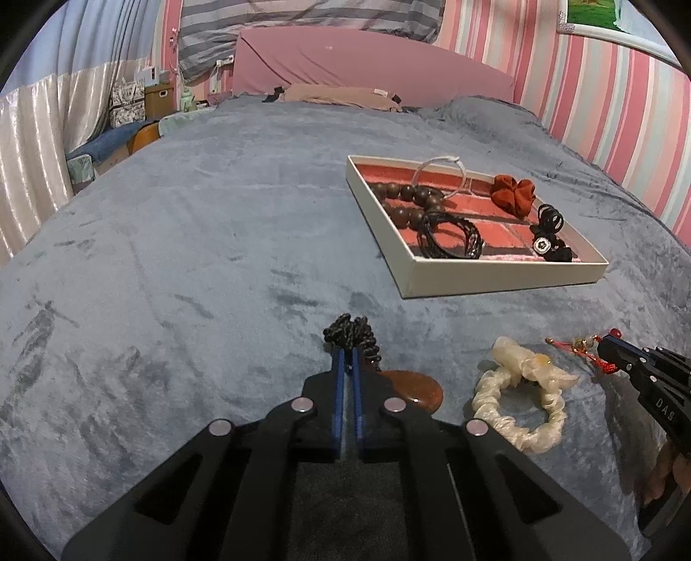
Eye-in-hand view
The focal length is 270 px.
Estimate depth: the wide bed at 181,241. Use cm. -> Roughly 20.5 centimetres
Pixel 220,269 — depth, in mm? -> Roughly 185 millimetres
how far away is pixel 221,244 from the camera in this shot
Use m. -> Roughly 0.208 metres
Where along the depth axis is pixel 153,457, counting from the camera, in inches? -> Roughly 3.2 inches
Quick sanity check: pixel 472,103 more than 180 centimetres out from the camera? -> No
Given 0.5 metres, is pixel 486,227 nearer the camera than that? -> Yes
